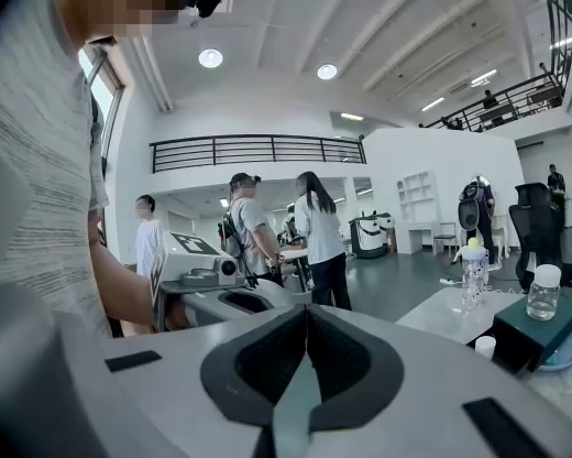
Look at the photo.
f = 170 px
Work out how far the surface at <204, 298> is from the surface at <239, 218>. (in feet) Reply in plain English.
In the real scene, the surface at <204, 298> and the surface at <239, 218> are separated by 4.1ft, point to point.
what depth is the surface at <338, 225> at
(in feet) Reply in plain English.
The distance between the lens and the surface at <338, 225> is 4.6ft.
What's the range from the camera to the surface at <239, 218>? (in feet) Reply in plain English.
Seen from the camera, the surface at <239, 218> lies at a depth of 4.4ft.
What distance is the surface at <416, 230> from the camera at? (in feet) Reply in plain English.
From the lens, the surface at <416, 230> is about 10.6ft away.
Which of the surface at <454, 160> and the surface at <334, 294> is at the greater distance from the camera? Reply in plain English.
As for the surface at <454, 160> and the surface at <334, 294>, the farther away is the surface at <454, 160>.
